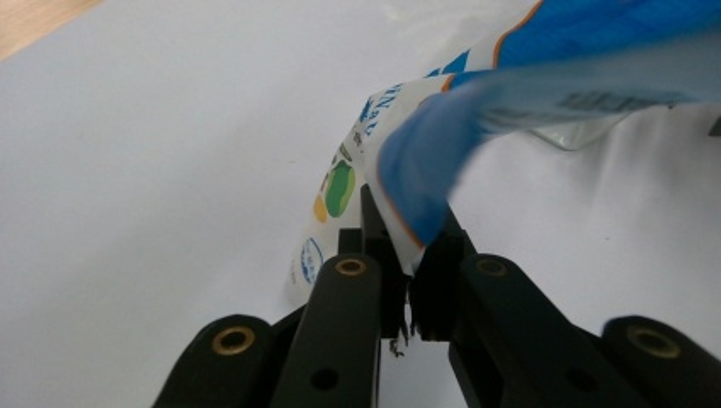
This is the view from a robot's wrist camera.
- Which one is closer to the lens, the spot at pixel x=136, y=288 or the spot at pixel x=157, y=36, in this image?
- The spot at pixel x=136, y=288.
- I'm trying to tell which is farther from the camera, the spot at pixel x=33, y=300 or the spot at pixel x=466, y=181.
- The spot at pixel x=466, y=181.
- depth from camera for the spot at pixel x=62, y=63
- 0.211 m.
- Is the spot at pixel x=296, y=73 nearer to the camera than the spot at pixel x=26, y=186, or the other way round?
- The spot at pixel x=26, y=186.
